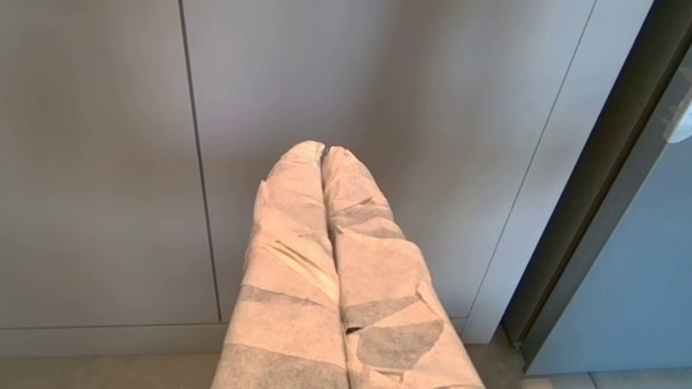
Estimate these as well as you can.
Compute the depth of the surface at 533,182 in camera coordinates. Report lengths in millimeters.
Answer:
About 905 millimeters.
depth of the surface at 685,92
Report lengths in millimeters.
Answer:
About 724 millimeters from the camera.
Which is further into the scene, the surface at 73,59 or the surface at 620,331?
Answer:
Probably the surface at 620,331.
Determine whether the surface at 159,216 or the surface at 40,142 is closer to the camera.
Answer:
the surface at 40,142
